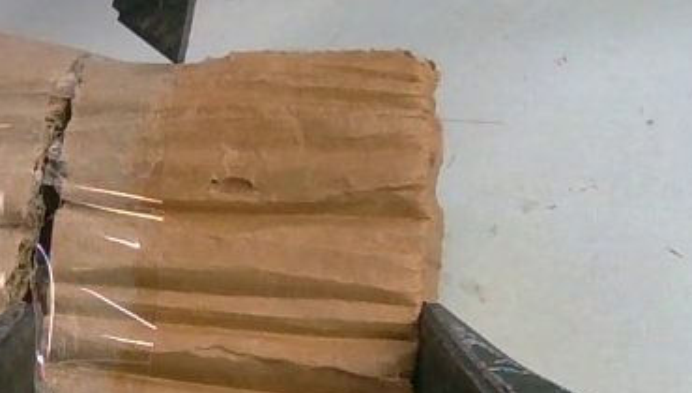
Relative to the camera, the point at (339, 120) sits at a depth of 15 centimetres.
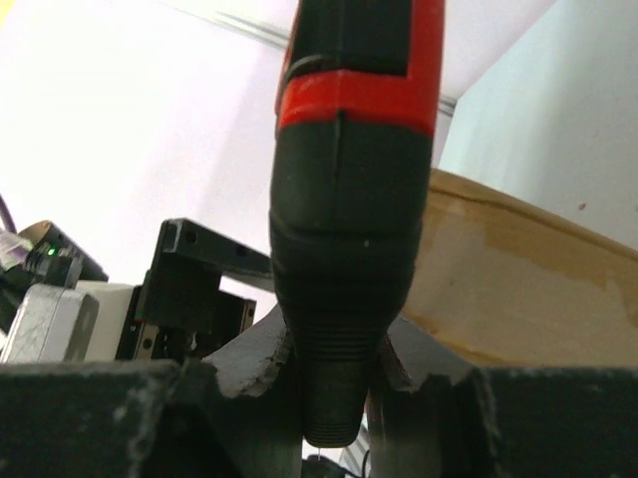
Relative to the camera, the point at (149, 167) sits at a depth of 88 centimetres.
